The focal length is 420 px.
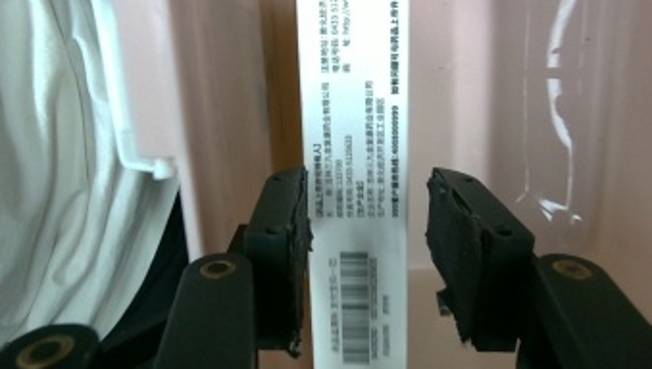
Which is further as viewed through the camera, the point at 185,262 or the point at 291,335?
the point at 185,262

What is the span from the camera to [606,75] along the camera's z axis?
0.609 ft

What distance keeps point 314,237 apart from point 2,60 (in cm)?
20.1

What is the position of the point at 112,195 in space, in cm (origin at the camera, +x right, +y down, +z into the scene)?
(-13.2, 0.6, 26.0)

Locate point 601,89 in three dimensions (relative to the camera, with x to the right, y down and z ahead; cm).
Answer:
(12.7, -4.4, 18.8)

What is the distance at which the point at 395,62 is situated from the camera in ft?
0.344

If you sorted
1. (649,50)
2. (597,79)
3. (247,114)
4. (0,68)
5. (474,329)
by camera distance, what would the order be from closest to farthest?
(474,329)
(247,114)
(649,50)
(597,79)
(0,68)

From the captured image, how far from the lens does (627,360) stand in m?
0.048

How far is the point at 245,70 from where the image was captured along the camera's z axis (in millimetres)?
132

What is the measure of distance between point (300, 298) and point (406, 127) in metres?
0.052

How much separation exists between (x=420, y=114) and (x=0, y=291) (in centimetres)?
24.0

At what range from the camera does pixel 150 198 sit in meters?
0.286

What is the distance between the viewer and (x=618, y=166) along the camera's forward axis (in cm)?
18.9

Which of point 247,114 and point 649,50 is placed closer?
point 247,114

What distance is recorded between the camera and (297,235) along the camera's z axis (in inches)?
3.26

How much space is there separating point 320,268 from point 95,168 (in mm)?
188

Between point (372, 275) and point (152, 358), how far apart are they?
2.60 inches

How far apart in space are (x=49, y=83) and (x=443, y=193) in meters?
0.217

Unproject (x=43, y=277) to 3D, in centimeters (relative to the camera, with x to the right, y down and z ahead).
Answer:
(-17.1, 5.6, 25.5)

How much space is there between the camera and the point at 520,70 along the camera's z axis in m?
0.191

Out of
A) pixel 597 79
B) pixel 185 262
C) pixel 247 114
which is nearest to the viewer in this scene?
pixel 247 114

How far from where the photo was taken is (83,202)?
0.251 metres
